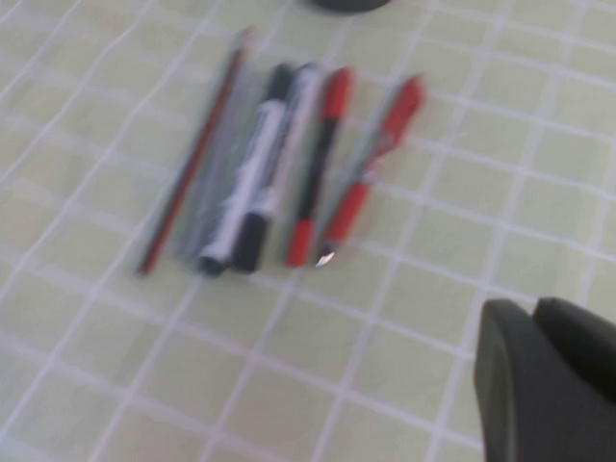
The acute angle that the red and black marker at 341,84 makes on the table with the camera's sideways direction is 78 deg.
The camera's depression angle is 59 deg.
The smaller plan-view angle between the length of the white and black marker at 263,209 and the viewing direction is 18 deg.
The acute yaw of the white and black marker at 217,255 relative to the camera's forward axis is 19 deg.
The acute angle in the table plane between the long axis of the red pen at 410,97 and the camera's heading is 32 deg.
